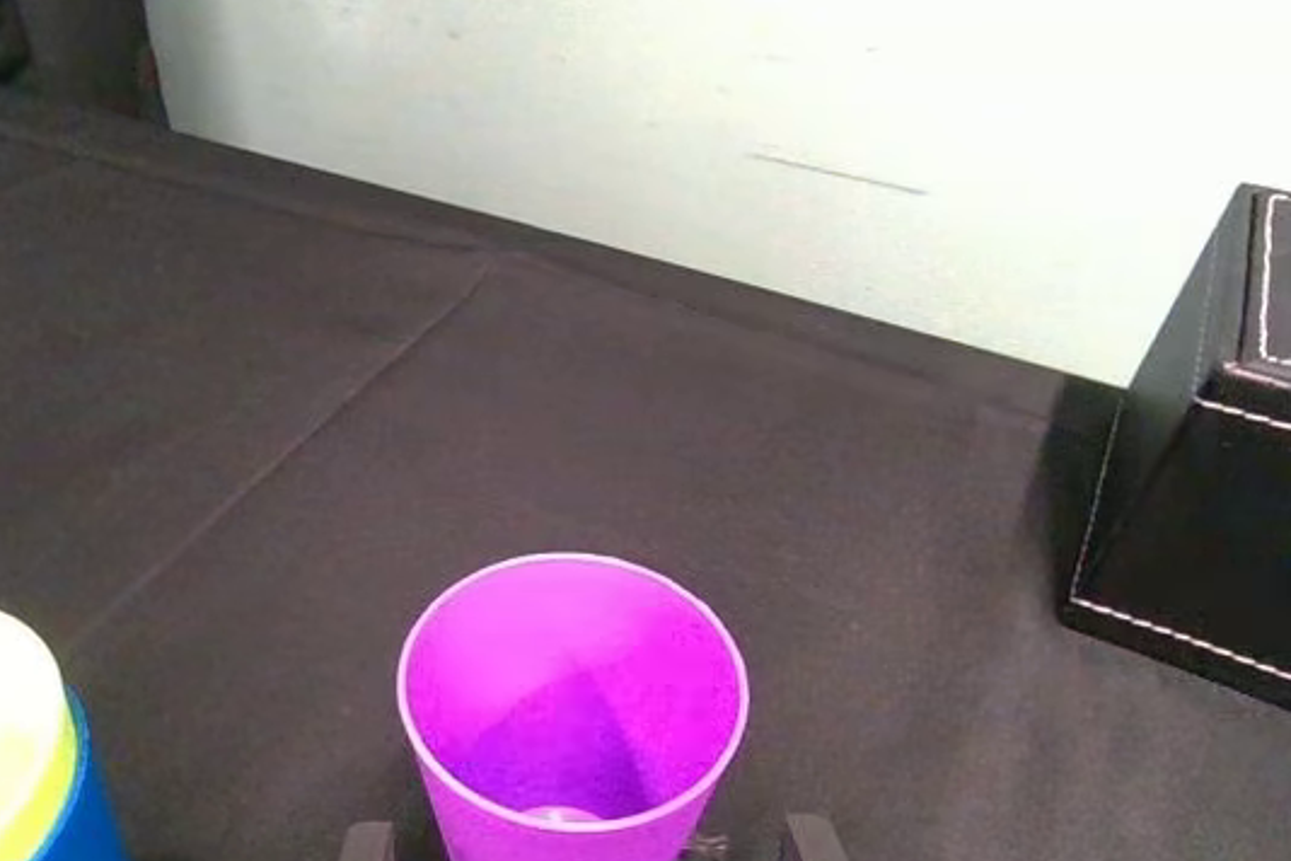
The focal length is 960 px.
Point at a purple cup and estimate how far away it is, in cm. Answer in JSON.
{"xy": [574, 692], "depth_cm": 21.7}
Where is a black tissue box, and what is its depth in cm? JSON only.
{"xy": [1180, 579], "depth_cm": 26.5}
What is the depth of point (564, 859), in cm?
15.8
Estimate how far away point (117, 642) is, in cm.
28.3
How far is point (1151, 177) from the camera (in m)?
0.553
